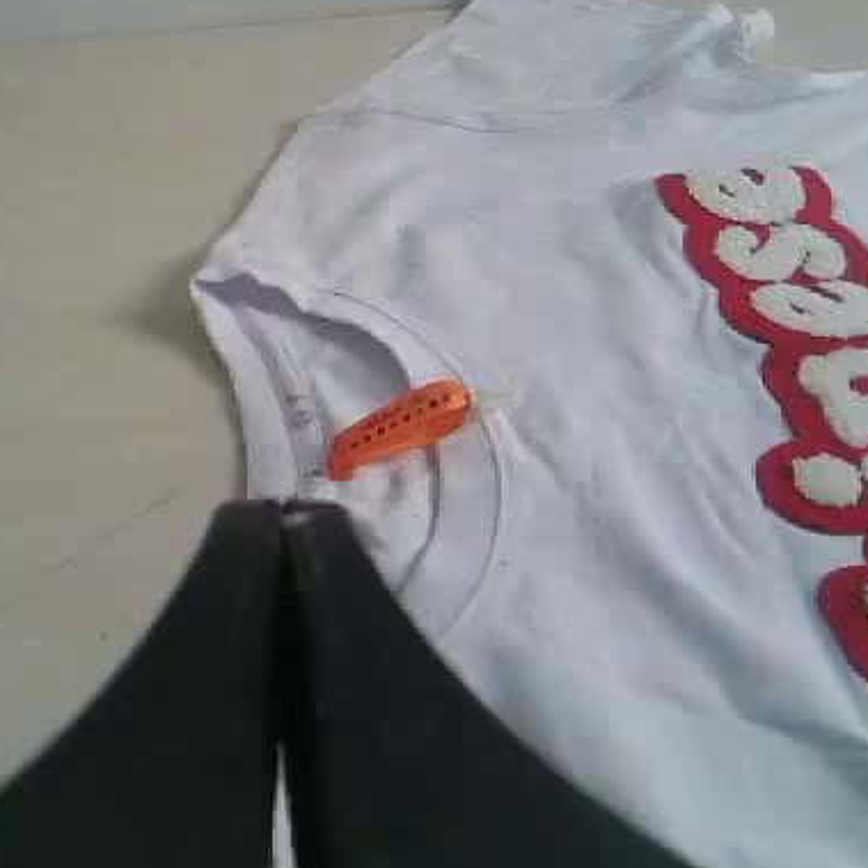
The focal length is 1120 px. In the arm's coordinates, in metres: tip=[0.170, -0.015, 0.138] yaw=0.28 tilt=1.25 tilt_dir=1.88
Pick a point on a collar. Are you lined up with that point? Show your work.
Collar: at (468, 500)
Going straight down, the gripper lands: below the image
Error right in the image ≈ 0.045 m
Error up in the image ≈ 0.156 m
Image right, in the arm's axes = (cos(yaw), sin(yaw)) = (cos(0.28), sin(0.28)) = (0.961, 0.276)
Image up, in the arm's axes = (-sin(yaw), cos(yaw)) = (-0.276, 0.961)
Move = error right × image right + error up × image up = 0.045 × (0.961, 0.276) + 0.156 × (-0.276, 0.961) = (0.000, 0.162) m
New position = tip + move = (0.170, -0.015) + (0.000, 0.162) = (0.170, 0.147) m
Distance to move = √(0.000² + 0.162²) = 0.162 m
Lined up (within 0.02 m)? 0.162 ≥ 0.02, so no
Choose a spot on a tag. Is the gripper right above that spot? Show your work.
Tag: at (399, 429)
Going straight down, the gripper lands: below the image
Error right in the image ≈ 0.026 m
Error up in the image ≈ 0.176 m
Image right, in the arm's axes = (cos(yaw), sin(yaw)) = (cos(0.28), sin(0.28)) = (0.961, 0.276)
Image up, in the arm's axes = (-sin(yaw), cos(yaw)) = (-0.276, 0.961)
Move = error right × image right + error up × image up = 0.026 × (0.961, 0.276) + 0.176 × (-0.276, 0.961) = (-0.024, 0.176) m
New position = tip + move = (0.170, -0.015) + (-0.024, 0.176) = (0.146, 0.161) m
Distance to move = √((-0.024)² + 0.176²) = 0.178 m
Lined up (within 0.02 m)? 0.178 ≥ 0.02, so no
